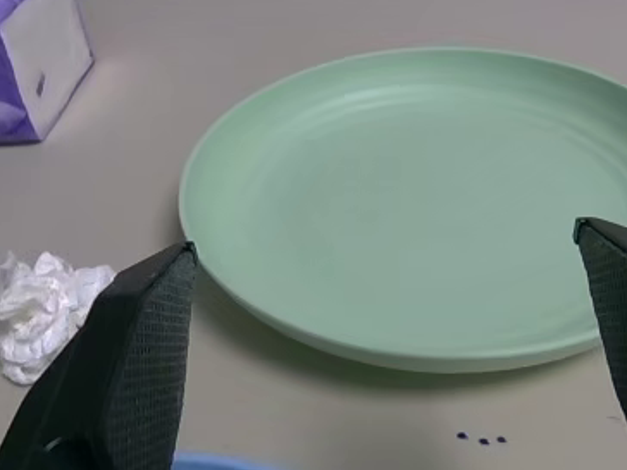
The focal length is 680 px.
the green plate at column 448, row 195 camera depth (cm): 27
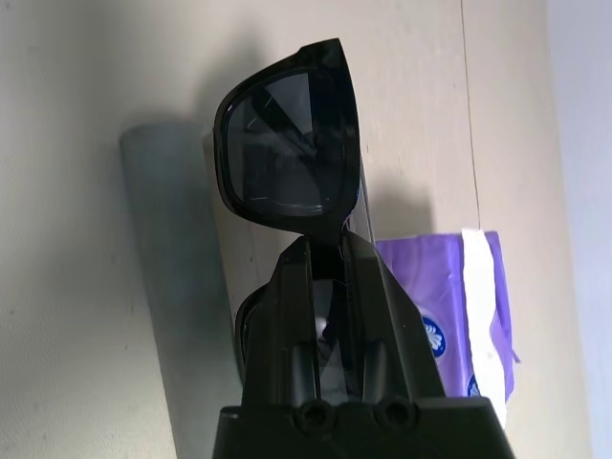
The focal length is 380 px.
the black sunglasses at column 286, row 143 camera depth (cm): 13
